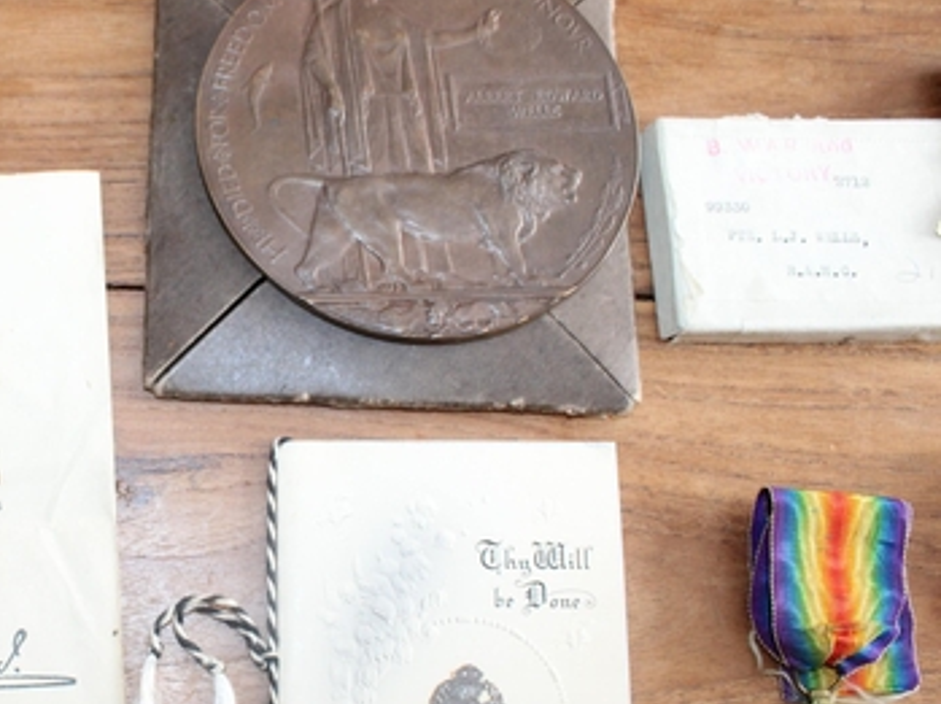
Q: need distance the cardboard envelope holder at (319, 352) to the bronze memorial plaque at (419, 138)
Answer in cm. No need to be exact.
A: 7 centimetres
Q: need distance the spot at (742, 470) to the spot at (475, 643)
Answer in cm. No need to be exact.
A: 9 centimetres
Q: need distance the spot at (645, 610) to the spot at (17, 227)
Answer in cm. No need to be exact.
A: 20 centimetres
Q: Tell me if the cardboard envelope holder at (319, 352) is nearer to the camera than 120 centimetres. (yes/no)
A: yes
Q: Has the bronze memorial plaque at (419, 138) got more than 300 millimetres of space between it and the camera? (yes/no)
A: yes
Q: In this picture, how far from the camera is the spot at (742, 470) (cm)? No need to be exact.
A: 53 centimetres
